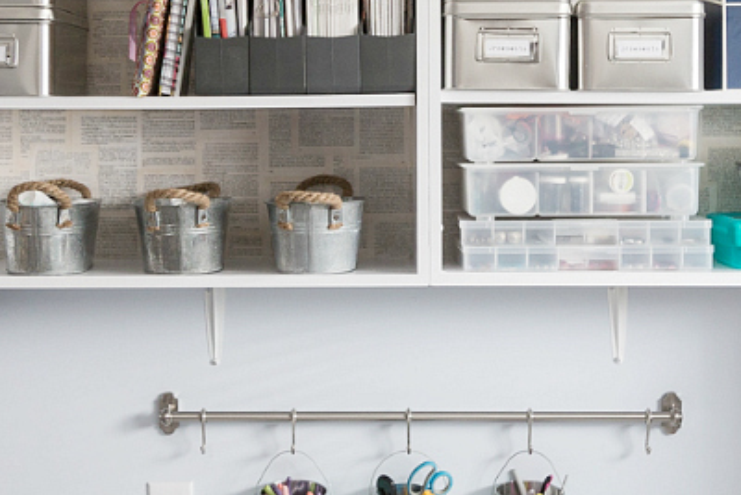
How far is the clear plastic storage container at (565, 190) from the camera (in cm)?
142.2
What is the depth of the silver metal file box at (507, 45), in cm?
138.5
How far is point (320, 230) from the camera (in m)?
1.411
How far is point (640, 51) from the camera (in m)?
1.394
